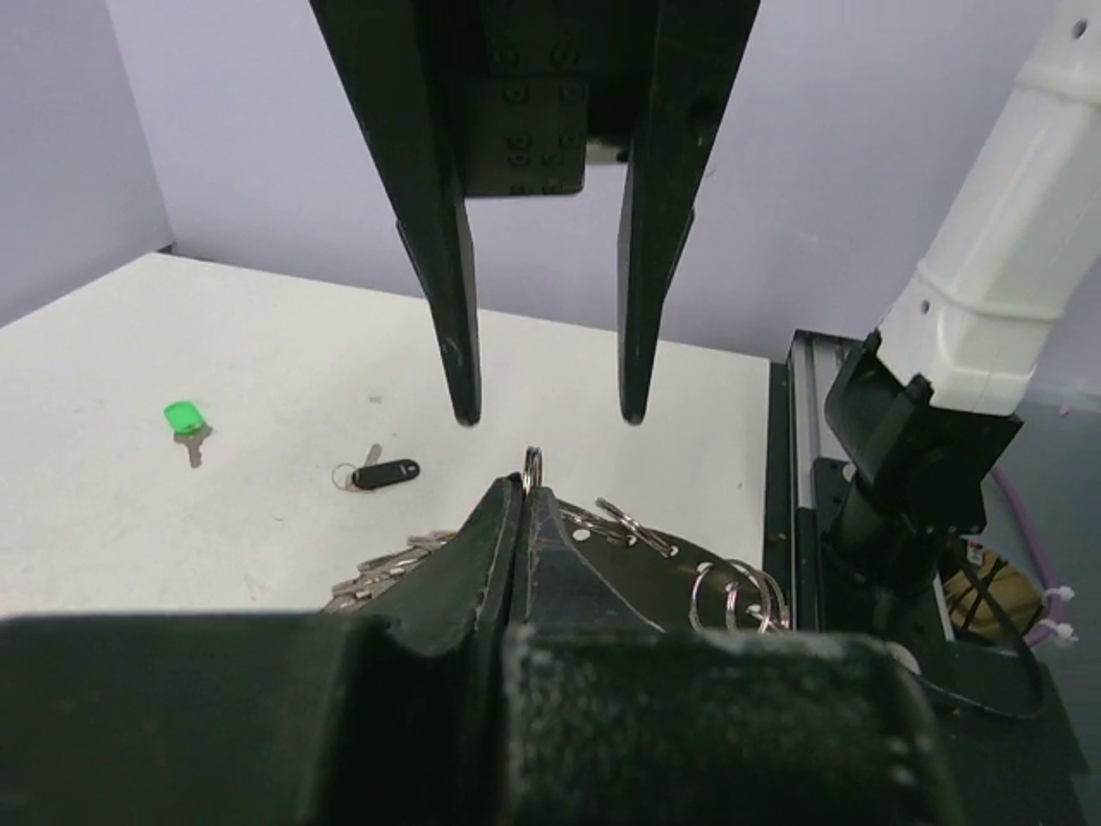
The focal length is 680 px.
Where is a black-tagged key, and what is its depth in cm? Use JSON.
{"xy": [372, 477], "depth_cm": 47.9}
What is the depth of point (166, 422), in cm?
52.6
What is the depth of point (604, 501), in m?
0.472
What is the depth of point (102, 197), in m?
0.720
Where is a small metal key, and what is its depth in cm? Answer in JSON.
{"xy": [193, 439], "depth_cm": 51.0}
